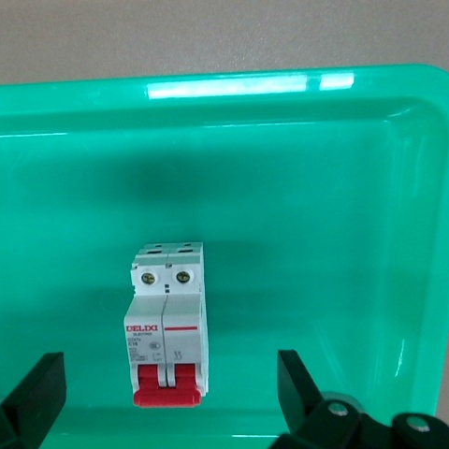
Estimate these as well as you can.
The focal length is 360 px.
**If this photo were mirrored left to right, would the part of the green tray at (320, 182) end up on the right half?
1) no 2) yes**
1

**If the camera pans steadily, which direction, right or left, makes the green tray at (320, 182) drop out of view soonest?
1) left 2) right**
1

